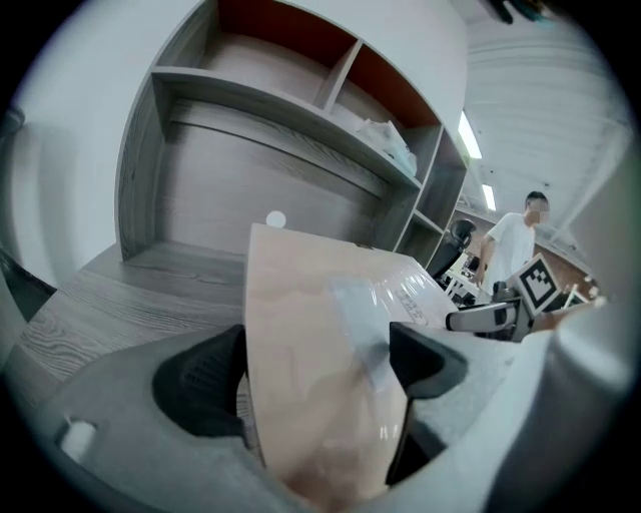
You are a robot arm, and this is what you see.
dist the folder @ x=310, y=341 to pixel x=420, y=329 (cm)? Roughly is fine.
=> distance from the folder @ x=310, y=341 to pixel x=420, y=329 is roughly 6 cm
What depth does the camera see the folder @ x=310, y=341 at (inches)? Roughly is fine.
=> Along the camera's viewing axis, the folder @ x=310, y=341 is 3 in out.
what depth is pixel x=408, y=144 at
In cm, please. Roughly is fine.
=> Seen from the camera, pixel x=408, y=144 lies at a depth of 37 cm.
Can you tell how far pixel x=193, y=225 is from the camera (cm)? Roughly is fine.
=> Along the camera's viewing axis, pixel x=193, y=225 is 30 cm out.
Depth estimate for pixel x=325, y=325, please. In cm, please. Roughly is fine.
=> In this image, the depth of pixel x=325, y=325 is roughly 9 cm.
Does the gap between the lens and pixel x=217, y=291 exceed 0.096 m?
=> Yes.
